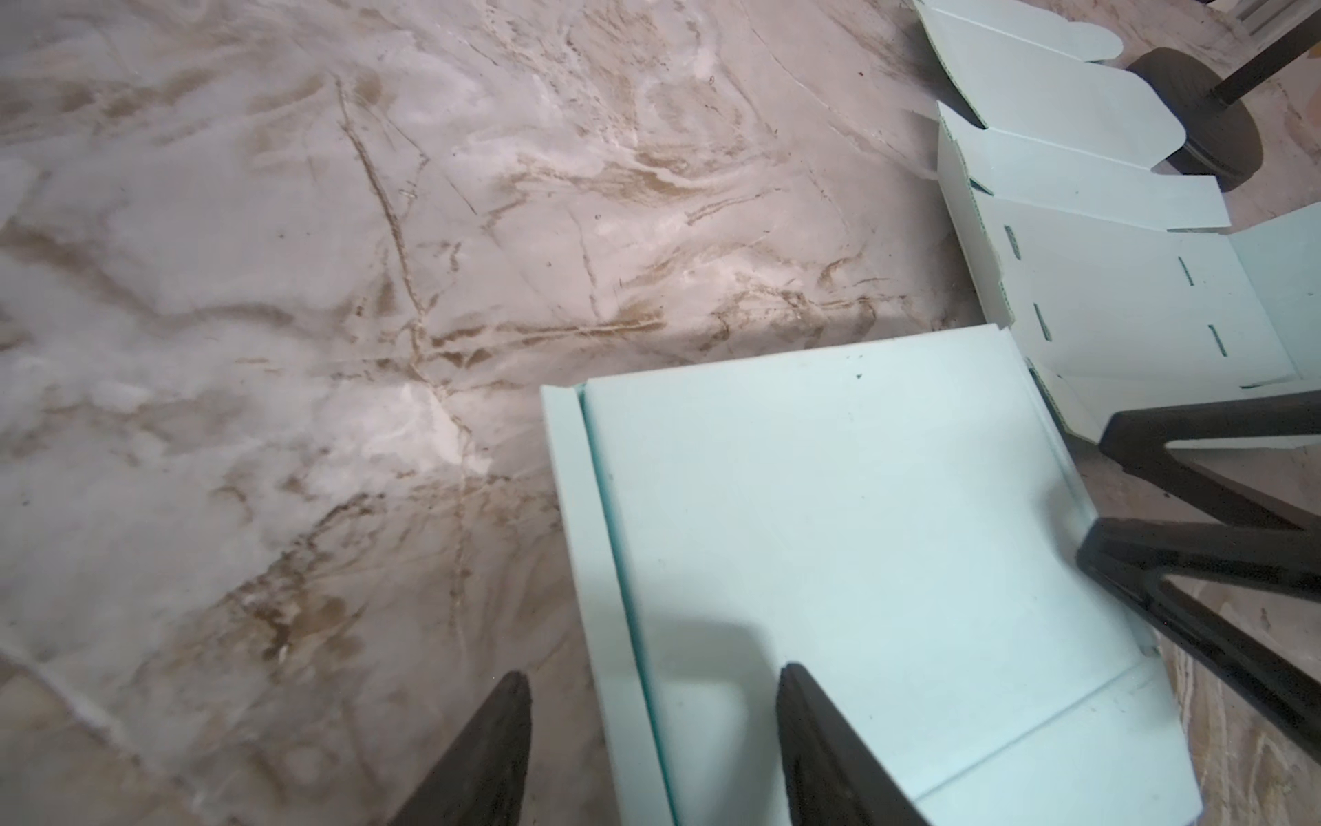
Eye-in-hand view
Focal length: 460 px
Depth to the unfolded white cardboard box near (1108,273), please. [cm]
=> Somewhere near 26.0 centimeters.
